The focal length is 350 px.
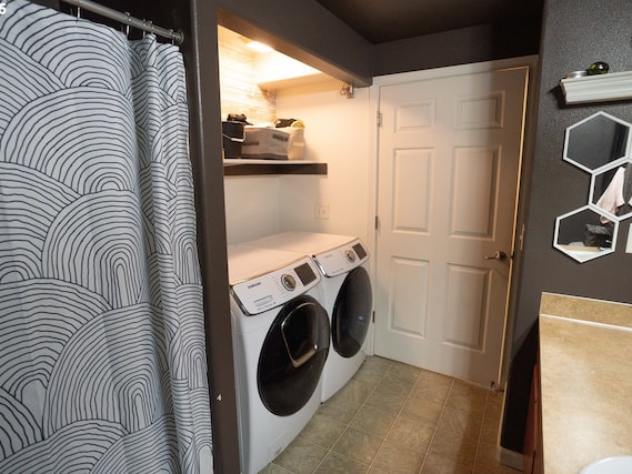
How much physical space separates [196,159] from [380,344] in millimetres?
2059

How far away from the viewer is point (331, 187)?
2588mm

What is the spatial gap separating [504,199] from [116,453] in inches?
86.5

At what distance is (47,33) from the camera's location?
81 centimetres

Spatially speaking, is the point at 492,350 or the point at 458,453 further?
the point at 492,350

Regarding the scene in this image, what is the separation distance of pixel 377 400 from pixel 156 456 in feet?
4.59

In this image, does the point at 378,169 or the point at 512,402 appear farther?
the point at 378,169

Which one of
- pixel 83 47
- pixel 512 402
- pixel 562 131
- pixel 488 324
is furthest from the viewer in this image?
pixel 488 324

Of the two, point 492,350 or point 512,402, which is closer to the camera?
point 512,402

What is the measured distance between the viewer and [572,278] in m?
1.41

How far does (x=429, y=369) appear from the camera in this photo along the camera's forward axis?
8.28 feet

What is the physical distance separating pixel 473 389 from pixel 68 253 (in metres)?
2.40

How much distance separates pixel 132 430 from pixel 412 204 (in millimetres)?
1964

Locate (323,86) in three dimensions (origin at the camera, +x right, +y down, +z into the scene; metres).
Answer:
(0.05, -1.07, 2.48)

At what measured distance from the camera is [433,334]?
247 centimetres

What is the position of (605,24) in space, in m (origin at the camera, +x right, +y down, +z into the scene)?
(1.01, -0.74, 1.23)

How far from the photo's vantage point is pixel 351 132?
2469 mm

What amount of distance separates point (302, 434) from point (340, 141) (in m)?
1.89

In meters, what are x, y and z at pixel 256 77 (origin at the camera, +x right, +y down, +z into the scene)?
(-0.41, -1.10, 2.39)

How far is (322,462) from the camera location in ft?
5.72

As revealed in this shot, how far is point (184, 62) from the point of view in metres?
1.16

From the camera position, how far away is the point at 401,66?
2.31 meters

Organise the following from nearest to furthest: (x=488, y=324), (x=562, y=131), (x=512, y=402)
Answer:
(x=562, y=131), (x=512, y=402), (x=488, y=324)
